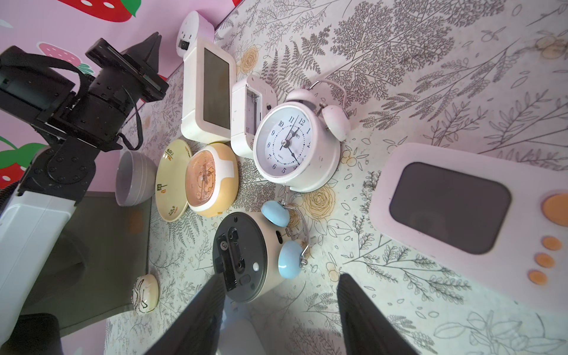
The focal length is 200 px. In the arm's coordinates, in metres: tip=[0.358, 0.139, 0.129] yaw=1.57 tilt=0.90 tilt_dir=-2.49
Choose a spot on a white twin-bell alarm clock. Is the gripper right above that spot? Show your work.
White twin-bell alarm clock: at (296, 149)
Spot straight below the gripper: (357, 255)
Error right in the picture ≈ -0.035 m
Error up in the picture ≈ 0.090 m
Picture right, in the arm's axes = (cos(yaw), sin(yaw)) = (cos(1.57), sin(1.57)) = (0.001, 1.000)
Picture up, in the arm's axes = (-sin(yaw), cos(yaw)) = (-1.000, 0.001)
Move = error right × picture right + error up × picture up = -0.035 × (0.001, 1.000) + 0.090 × (-1.000, 0.001) = (-0.090, -0.035) m
Goal = tip + move = (0.358, 0.139) + (-0.090, -0.035) = (0.268, 0.104) m
Length of the move = √((-0.090)² + (-0.035)²) = 0.097 m
Lined up (within 0.02 m)? 0.097 ≥ 0.02, so no
